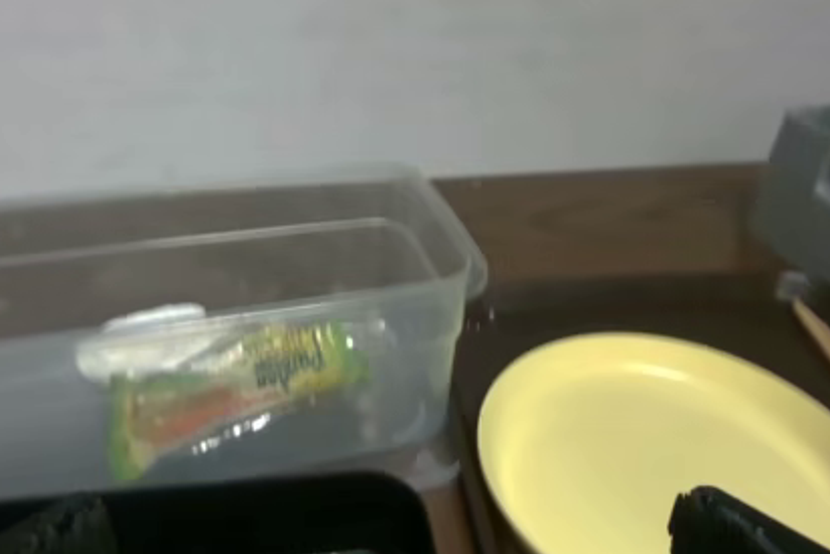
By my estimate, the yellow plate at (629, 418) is 35 cm from the camera.
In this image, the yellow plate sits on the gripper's right.
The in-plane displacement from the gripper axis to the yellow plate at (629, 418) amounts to 13 cm right and 14 cm down.
